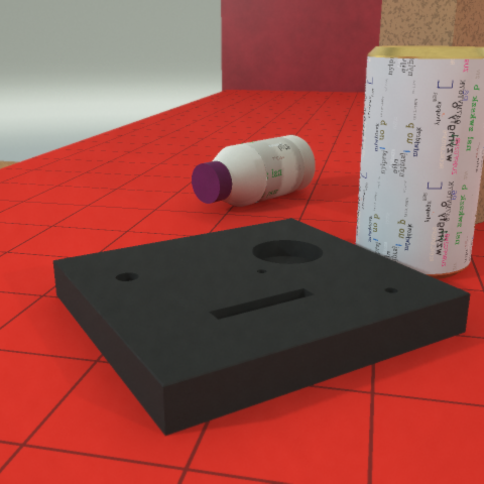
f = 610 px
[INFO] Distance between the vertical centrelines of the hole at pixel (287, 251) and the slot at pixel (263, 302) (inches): 3 in
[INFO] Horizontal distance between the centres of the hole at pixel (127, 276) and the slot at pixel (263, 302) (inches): 3 in
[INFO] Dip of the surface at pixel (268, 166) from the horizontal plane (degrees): 68 deg
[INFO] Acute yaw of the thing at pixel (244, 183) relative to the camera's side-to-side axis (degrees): 47 deg
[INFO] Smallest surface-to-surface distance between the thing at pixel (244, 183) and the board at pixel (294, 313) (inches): 3 in
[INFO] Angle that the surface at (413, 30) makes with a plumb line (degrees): 0 deg
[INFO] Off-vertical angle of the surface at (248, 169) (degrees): 22 deg
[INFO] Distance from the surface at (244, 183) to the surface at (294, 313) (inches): 9 in
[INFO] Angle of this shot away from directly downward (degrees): 71 deg
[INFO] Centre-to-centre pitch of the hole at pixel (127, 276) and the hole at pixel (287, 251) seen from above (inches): 3 in
